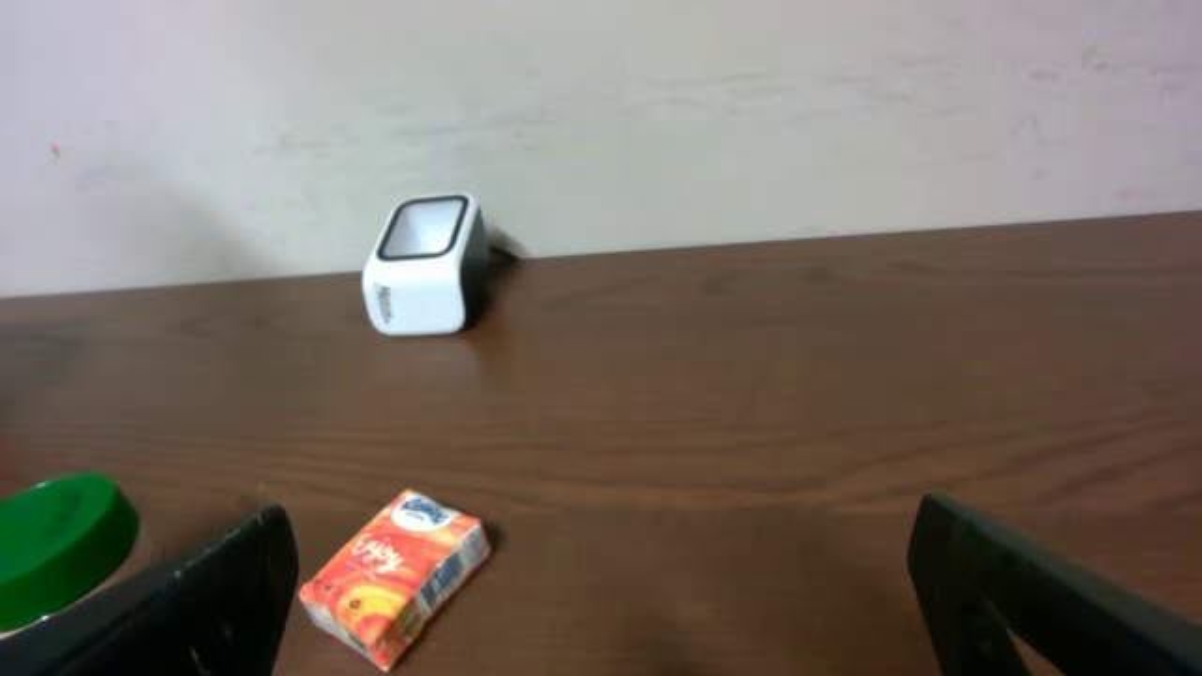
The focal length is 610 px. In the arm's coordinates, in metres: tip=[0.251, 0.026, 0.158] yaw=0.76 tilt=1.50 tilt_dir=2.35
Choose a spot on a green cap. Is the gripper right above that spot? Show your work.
Green cap: at (68, 519)
Going straight down, the gripper lands: below the picture
Error right in the picture ≈ -0.241 m
Error up in the picture ≈ 0.118 m
Picture right, in the arm's axes = (cos(yaw), sin(yaw)) = (cos(0.76), sin(0.76)) = (0.725, 0.689)
Picture up, in the arm's axes = (-sin(yaw), cos(yaw)) = (-0.689, 0.725)
Move = error right × picture right + error up × picture up = -0.241 × (0.725, 0.689) + 0.118 × (-0.689, 0.725) = (-0.256, -0.080) m
Target = tip + move = (0.251, 0.026) + (-0.256, -0.080) = (-0.005, -0.054) m
Length of the move = √((-0.256)² + (-0.080)²) = 0.268 m
Lined up (within 0.02 m)? 0.268 ≥ 0.02, so no
